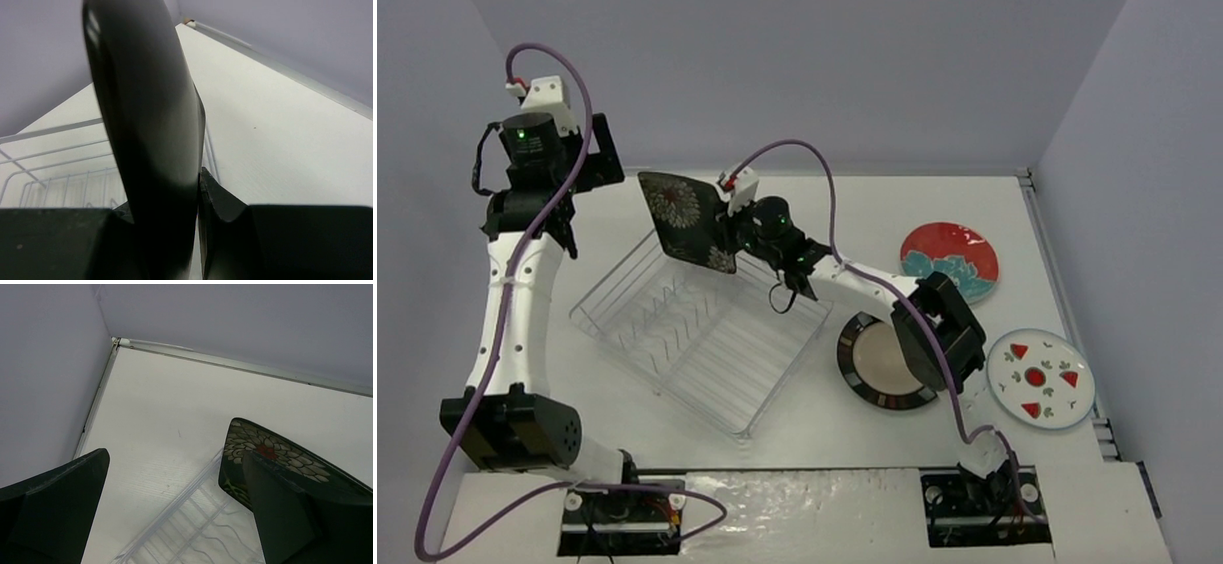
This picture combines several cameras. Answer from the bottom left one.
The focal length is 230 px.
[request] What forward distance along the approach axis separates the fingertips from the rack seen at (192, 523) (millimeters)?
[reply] 56 millimeters
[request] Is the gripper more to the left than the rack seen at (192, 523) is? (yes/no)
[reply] Yes
